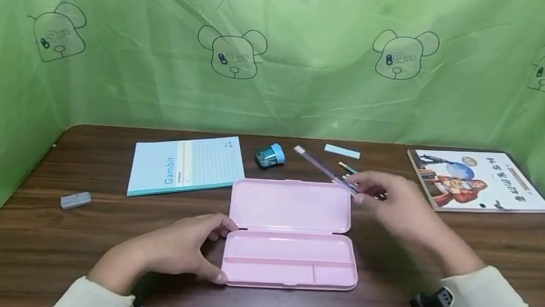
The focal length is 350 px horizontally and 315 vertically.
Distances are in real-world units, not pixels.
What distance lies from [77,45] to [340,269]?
0.625m

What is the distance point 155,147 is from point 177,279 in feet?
0.998

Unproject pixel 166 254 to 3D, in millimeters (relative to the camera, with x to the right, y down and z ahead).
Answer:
(-127, 135, 451)

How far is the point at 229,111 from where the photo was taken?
2.393 ft

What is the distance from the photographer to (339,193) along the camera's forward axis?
612mm

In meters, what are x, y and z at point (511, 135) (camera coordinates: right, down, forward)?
(0.554, -0.044, 0.783)

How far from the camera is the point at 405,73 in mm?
653

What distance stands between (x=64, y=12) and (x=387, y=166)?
2.245 ft

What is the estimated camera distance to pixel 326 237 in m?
0.580

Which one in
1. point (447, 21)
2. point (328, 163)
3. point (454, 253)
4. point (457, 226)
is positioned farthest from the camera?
point (328, 163)

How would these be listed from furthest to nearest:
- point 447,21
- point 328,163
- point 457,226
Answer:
point 328,163 → point 457,226 → point 447,21

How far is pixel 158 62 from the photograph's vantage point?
0.645 meters

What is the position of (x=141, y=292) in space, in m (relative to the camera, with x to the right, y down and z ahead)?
(-0.181, 0.211, 0.525)

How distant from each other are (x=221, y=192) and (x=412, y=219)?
0.347 meters

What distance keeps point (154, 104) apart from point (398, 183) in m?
0.510

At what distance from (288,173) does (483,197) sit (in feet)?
1.241

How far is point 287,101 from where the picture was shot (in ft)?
2.290

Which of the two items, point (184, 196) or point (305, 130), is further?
point (305, 130)

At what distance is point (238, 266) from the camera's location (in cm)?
54.4

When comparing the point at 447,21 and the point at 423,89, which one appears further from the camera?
the point at 423,89

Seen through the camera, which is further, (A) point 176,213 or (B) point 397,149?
(B) point 397,149

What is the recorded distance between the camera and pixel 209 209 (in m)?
0.633

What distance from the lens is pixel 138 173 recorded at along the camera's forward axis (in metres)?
0.680
